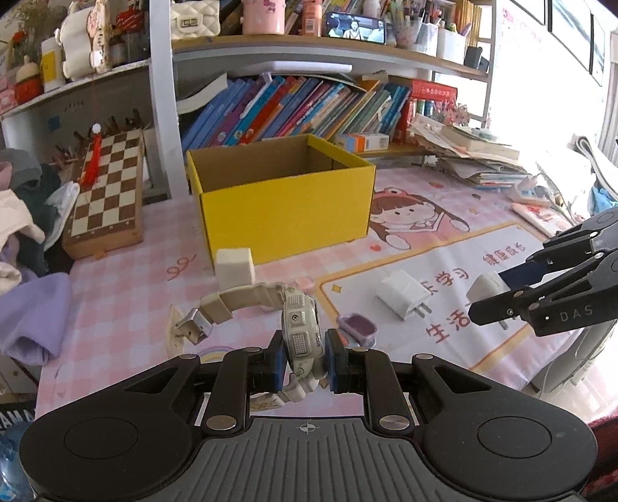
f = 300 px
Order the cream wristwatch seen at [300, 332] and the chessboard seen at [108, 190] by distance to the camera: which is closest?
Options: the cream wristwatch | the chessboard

the cream wristwatch

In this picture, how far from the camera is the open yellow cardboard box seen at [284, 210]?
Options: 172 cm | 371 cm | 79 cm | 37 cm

37 cm

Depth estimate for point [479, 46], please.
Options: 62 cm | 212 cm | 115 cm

62 cm

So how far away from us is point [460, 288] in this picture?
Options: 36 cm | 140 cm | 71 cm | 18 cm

36 cm

